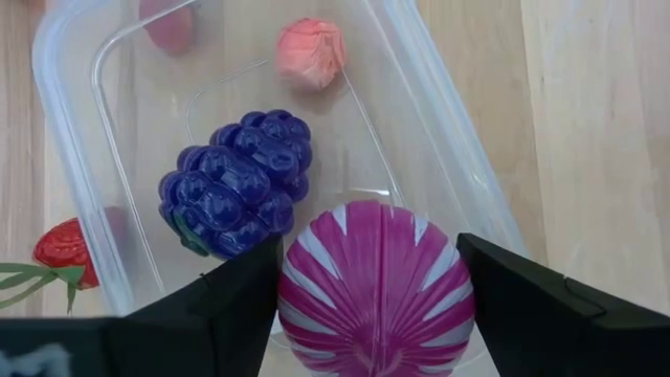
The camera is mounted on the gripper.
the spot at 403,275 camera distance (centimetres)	8.1
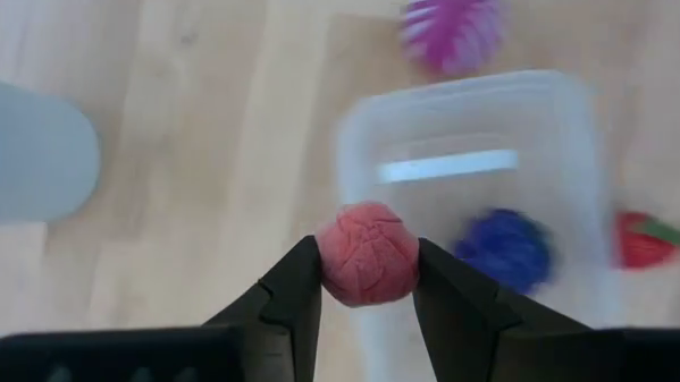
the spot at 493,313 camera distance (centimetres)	6.3
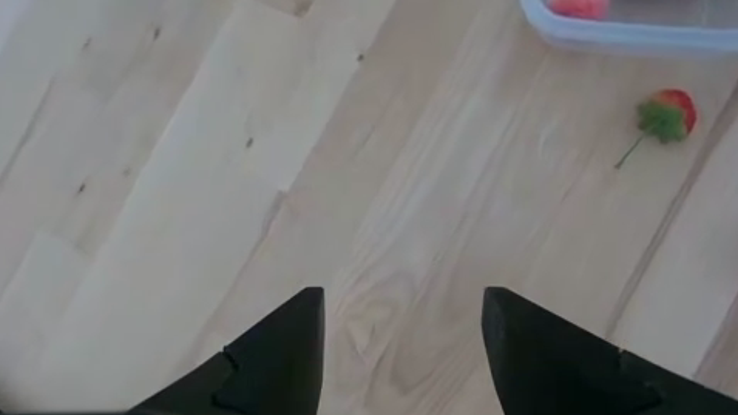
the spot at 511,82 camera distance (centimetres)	28.3
